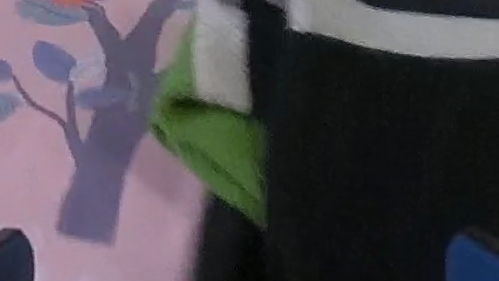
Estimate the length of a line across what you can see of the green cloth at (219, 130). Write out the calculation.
True size ~ 3.0 cm
Endpoints: (179, 159), (244, 114)
Apparent size = sqrt((244 - 179)**2 + (159 - 114)**2) = 79 px
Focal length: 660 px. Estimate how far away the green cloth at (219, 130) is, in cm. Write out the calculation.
Depth = focal length * true size / apparent size = 660 * 3.0 / 79 = 25.1 cm
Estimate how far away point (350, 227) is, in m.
0.213
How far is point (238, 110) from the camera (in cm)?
23.7
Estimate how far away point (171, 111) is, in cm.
24.0
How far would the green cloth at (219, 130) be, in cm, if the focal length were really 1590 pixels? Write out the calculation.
Depth = focal length * true size / apparent size = 1590 * 3.0 / 79 = 60.4 cm
